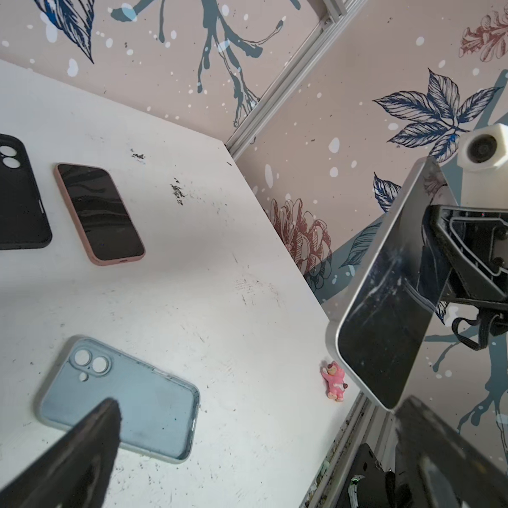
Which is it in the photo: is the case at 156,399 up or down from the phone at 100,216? Down
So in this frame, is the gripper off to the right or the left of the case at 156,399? Right
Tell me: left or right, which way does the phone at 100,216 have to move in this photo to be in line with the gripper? Right
